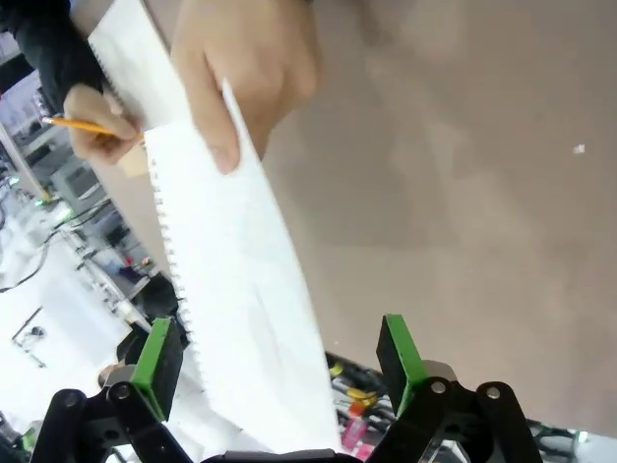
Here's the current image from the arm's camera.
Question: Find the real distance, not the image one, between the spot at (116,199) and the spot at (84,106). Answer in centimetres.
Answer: roughly 36.3 cm

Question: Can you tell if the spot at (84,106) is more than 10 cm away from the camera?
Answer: yes

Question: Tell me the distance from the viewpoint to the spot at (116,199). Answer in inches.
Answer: roughly 25.8 in

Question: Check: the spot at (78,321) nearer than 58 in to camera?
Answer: no

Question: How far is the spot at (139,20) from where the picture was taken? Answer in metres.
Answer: roughly 0.275 m

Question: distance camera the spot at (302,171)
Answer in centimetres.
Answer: roughly 30.2 cm

